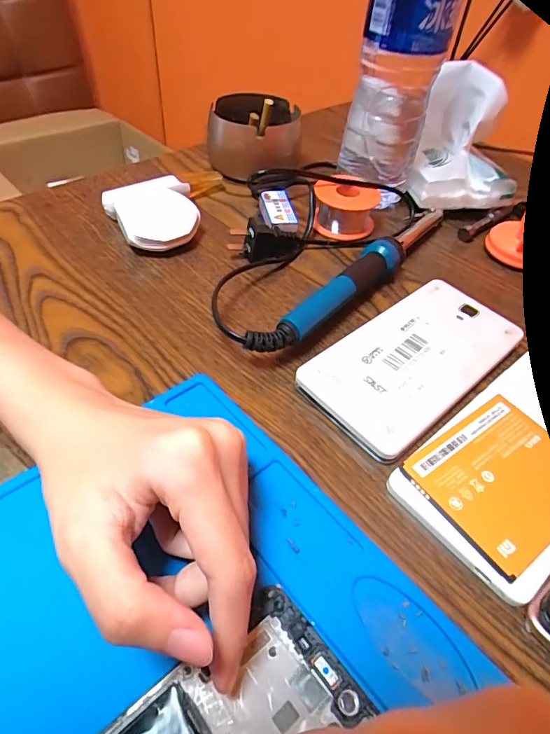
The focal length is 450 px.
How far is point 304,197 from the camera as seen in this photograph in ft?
1.354

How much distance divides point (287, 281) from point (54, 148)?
0.769m

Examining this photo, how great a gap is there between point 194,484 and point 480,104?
15.58 inches

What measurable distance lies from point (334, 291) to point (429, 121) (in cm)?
26.1

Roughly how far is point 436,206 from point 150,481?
13.70 inches

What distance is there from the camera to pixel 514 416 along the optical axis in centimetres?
24.3

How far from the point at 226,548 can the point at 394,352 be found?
168 millimetres

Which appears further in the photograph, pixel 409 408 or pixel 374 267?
pixel 374 267

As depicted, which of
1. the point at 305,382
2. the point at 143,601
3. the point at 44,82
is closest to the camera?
the point at 143,601

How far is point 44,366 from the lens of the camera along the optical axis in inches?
8.08

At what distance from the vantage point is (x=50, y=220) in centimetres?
35.7

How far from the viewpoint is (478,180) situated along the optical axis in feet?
1.257

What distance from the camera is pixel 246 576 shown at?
0.143 metres

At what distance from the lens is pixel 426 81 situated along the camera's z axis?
0.331 meters

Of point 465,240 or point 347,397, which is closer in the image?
point 347,397

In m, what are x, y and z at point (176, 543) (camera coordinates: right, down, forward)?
(-0.039, 0.069, 0.179)

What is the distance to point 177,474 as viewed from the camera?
0.142 m

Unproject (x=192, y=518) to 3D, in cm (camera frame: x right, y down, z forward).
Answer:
(-2.5, 4.7, 14.0)

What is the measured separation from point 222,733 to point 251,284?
248mm

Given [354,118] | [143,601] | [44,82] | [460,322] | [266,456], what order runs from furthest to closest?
1. [44,82]
2. [354,118]
3. [460,322]
4. [266,456]
5. [143,601]

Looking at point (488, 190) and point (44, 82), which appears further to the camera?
point (44, 82)

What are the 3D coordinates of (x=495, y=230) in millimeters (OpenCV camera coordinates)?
(181, -112, 371)

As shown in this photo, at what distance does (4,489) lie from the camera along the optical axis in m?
0.205
